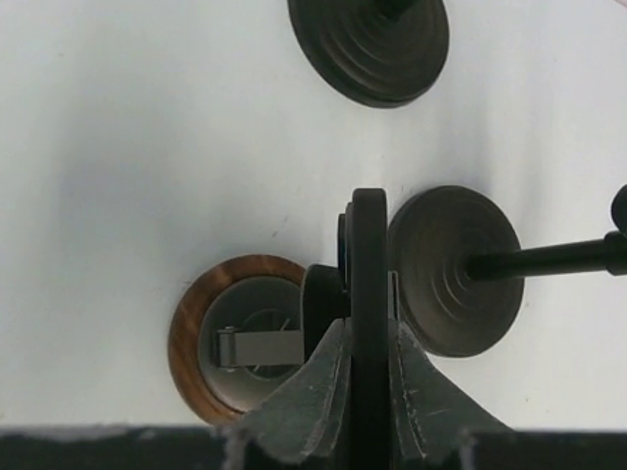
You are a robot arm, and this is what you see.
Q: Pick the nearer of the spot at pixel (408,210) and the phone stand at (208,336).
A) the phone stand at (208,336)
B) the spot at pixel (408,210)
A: A
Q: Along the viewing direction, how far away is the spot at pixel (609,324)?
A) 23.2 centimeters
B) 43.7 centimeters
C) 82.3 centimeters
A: B
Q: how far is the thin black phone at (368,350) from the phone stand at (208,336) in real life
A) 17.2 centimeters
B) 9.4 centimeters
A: A
